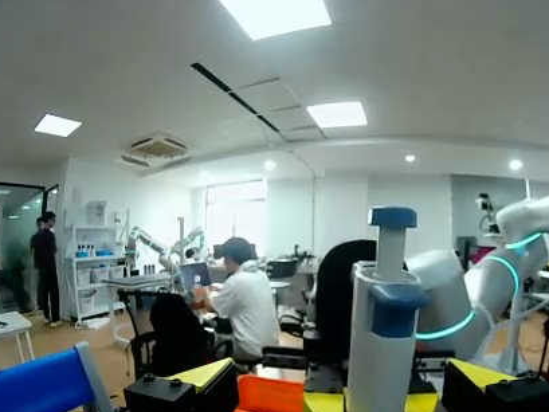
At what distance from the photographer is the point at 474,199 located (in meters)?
4.439

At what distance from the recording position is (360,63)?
213.0 cm

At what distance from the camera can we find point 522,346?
197.5 cm

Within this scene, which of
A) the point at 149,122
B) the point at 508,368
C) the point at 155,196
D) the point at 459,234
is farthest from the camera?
the point at 155,196

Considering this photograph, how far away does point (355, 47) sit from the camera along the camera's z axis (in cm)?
192.3

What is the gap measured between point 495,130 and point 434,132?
843 mm

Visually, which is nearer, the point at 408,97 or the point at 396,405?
the point at 396,405

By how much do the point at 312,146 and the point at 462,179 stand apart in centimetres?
306.3

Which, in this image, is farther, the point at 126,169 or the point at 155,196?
the point at 155,196

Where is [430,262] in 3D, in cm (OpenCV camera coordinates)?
(18.8, 6.5, 30.4)

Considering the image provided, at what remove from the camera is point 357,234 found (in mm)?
4968

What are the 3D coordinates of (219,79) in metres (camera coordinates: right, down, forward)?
(-0.555, -1.177, 2.447)

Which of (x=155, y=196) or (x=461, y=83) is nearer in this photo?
(x=461, y=83)

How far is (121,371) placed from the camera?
6.850ft

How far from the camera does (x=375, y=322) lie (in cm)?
8.2

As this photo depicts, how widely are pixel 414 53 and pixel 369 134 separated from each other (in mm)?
1848

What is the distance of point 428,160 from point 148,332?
4.428 m

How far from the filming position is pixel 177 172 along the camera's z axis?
532.5 cm

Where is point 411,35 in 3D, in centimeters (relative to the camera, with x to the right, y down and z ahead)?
(87.5, -130.0, 163.3)

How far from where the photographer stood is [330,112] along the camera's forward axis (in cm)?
301.2

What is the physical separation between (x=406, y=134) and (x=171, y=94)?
2.914 metres

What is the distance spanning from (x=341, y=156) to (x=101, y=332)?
439.4cm

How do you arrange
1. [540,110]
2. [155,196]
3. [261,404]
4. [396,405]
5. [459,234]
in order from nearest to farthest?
[396,405] → [261,404] → [540,110] → [459,234] → [155,196]
